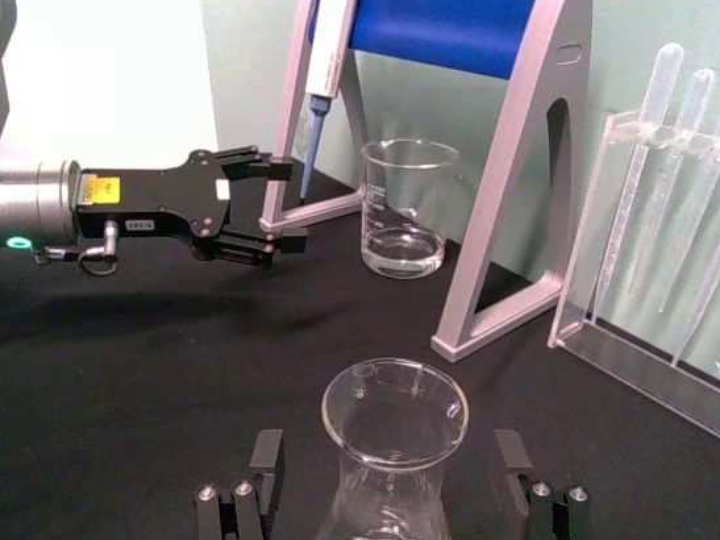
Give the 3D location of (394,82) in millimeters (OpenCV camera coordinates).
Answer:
(39, -214, 595)

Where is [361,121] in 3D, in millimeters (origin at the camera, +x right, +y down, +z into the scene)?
(2, -173, 608)

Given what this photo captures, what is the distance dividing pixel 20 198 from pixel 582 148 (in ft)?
1.278

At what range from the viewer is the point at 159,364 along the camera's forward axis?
1.281 feet

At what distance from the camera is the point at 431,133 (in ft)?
1.879

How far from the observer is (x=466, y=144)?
53.7 cm

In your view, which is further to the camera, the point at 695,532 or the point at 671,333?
the point at 671,333

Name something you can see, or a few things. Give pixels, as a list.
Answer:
- flask [391, 447]

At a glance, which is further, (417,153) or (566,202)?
(417,153)

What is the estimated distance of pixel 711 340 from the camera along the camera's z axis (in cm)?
38.9

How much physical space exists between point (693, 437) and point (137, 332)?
417 mm

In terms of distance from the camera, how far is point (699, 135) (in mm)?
310

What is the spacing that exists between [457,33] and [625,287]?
248 mm

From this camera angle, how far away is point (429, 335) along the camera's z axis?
430 millimetres

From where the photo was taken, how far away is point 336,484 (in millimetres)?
301

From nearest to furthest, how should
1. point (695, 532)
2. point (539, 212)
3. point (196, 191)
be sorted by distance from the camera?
point (695, 532) < point (196, 191) < point (539, 212)

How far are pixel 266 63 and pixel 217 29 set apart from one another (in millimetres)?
163

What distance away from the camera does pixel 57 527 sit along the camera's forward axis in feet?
0.898
